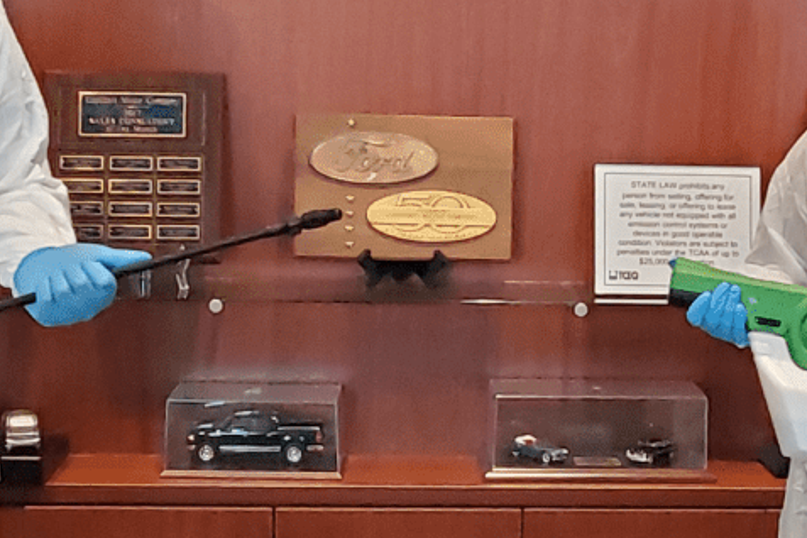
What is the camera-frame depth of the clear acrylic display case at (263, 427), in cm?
204.7
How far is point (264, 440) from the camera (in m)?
2.04
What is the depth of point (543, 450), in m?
2.08
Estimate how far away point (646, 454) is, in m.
2.07
